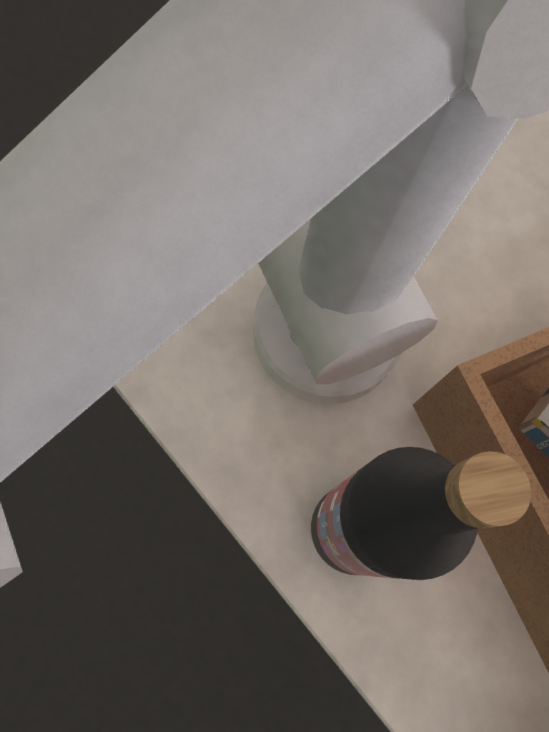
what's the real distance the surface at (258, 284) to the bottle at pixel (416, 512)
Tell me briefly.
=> Estimated: 0.343m.
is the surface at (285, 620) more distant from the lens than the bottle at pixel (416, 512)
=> yes
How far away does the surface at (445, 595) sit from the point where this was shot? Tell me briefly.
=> Estimated at 0.526m.
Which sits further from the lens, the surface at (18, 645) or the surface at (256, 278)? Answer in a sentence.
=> I'd go with the surface at (18, 645).
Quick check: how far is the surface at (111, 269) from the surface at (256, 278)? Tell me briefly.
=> Estimated: 0.427m.
